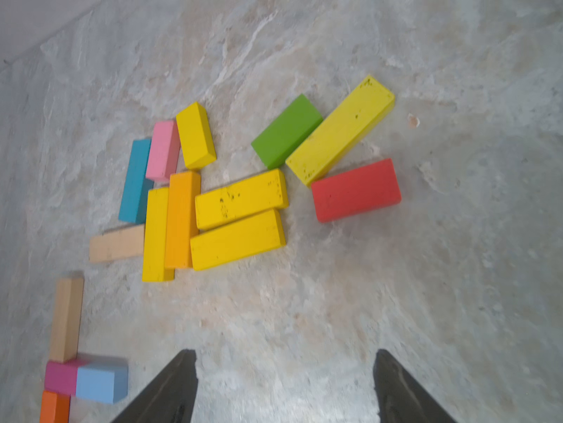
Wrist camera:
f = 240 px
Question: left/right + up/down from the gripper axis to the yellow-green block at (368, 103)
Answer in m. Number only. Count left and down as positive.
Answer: (-0.065, -0.084)

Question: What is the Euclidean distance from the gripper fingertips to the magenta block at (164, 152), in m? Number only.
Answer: 0.241

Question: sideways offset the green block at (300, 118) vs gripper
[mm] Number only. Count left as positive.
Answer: -14

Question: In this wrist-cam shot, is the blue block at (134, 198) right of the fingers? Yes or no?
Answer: No.

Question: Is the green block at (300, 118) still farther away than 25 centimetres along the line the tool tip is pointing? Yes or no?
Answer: No.

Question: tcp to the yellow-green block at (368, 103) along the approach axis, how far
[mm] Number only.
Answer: 140

